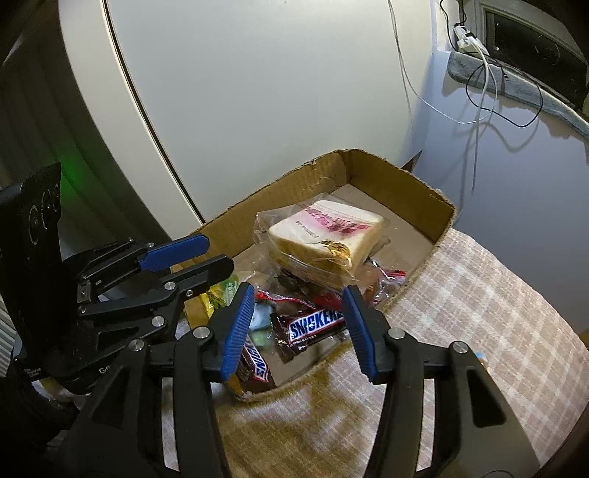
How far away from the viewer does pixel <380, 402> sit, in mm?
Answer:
about 144mm
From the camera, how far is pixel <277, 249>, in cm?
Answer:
about 18.2cm
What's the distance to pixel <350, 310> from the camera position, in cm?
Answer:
about 10.0cm
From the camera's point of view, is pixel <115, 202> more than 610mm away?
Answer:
nope
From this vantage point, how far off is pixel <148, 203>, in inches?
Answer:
about 7.0in
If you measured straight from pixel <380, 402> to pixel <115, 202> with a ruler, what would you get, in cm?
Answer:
about 40.2cm
